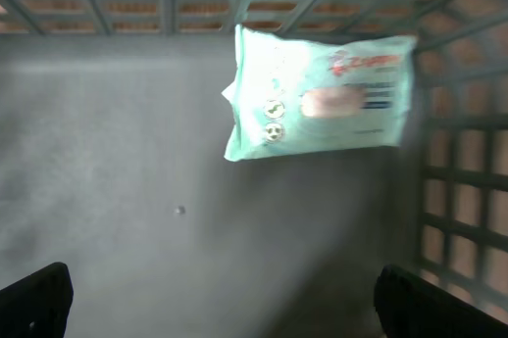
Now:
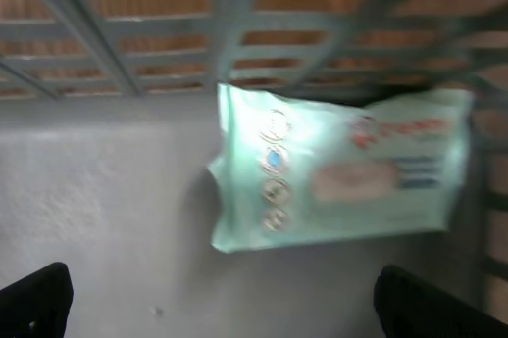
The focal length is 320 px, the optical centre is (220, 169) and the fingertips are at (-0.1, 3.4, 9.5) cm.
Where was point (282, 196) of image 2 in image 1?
[279, 112]
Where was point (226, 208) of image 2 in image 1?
[236, 124]
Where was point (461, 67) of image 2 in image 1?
[407, 15]
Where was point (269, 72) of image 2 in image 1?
[272, 16]
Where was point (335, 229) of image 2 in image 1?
[318, 141]
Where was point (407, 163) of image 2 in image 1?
[370, 88]
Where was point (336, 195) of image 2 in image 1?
[319, 112]
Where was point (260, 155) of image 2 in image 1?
[263, 80]
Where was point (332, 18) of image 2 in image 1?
out of view
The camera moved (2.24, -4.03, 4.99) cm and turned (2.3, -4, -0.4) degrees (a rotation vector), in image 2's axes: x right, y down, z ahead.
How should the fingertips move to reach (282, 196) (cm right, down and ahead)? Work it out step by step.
Same point in image 1: (279, 112)
Lens distortion: small
With the camera's turn undone = (279, 112) rotated by (-2.3, 4, 0.4) degrees = (302, 125)
Disparity in y = 125 - 196 = -71 px
Pixels from centre = 125 - 169 = -44 px
Depth = (focal length * move down - pixels from centre * move ahead) / disparity = (320 * (-4.03) - (-44) * 4.99) / (-71) = (-1289.6 - (-219.56)) / (-71) = -1070.04 / (-71) = 15.1 cm
Right of the camera = (x - centre x) * depth / focal length = (282 - 220) * 15.1 / 320 = 2.9 cm
Down from the camera = (y - centre y) * depth / focal length = (196 - 169) * 15.1 / 320 = 1.3 cm
Offset = (right, down, depth) - fingertips = (2.9, 1.3, 15.1) - (-0.1, 3.4, 9.5) = (3.0, -2.1, 5.6) cm
Between the fingers? no
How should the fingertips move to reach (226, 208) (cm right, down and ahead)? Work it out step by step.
Same point in image 1: (236, 124)
Lens distortion: small
With the camera's turn undone = (236, 124) rotated by (-2.3, 4, 0.4) degrees = (259, 137)
Disparity in y = 137 - 208 = -71 px
Pixels from centre = 137 - 169 = -32 px
Depth = (focal length * move down - pixels from centre * move ahead) / disparity = (320 * (-4.03) - (-32) * 4.99) / (-71) = (-1289.6 - (-159.68)) / (-71) = -1129.92 / (-71) = 15.9 cm
Right of the camera = (x - centre x) * depth / focal length = (226 - 220) * 15.9 / 320 = 0.3 cm
Down from the camera = (y - centre y) * depth / focal length = (208 - 169) * 15.9 / 320 = 1.9 cm
Offset = (right, down, depth) - fingertips = (0.3, 1.9, 15.9) - (-0.1, 3.4, 9.5) = (0.4, -1.5, 6.4) cm
Between the fingers? no
